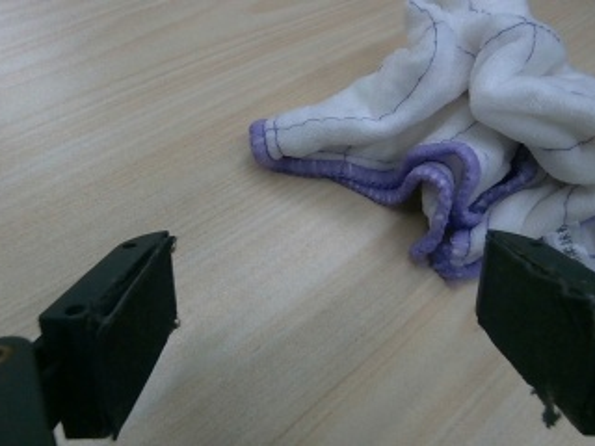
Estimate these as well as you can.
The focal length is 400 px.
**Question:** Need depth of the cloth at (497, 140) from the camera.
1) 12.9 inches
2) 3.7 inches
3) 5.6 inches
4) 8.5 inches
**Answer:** 3) 5.6 inches

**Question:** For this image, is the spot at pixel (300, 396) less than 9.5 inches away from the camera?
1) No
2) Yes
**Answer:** 2) Yes

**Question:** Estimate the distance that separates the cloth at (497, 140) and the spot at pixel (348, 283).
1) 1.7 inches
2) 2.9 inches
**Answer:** 2) 2.9 inches

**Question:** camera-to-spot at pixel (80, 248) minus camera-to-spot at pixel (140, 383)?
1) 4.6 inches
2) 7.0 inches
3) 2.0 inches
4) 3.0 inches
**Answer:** 3) 2.0 inches

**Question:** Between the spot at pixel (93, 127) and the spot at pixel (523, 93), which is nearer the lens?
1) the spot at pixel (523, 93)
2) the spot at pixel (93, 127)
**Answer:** 1) the spot at pixel (523, 93)

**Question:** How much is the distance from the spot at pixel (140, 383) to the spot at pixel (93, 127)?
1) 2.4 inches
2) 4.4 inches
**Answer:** 2) 4.4 inches

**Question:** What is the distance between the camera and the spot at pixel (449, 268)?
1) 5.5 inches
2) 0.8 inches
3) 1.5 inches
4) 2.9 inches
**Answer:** 1) 5.5 inches

